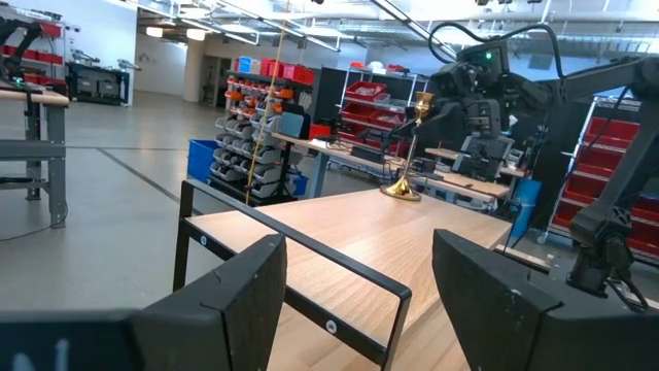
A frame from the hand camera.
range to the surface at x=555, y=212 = 13.1 feet
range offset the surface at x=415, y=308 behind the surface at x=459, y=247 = 0.4 feet
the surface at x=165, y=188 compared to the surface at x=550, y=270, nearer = the surface at x=550, y=270
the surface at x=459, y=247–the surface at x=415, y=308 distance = 0.5 feet
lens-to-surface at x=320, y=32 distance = 17.3 feet
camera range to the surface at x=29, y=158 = 6.4 feet
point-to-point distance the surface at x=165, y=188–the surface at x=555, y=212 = 14.5 feet
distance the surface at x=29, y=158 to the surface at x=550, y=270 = 8.5 feet
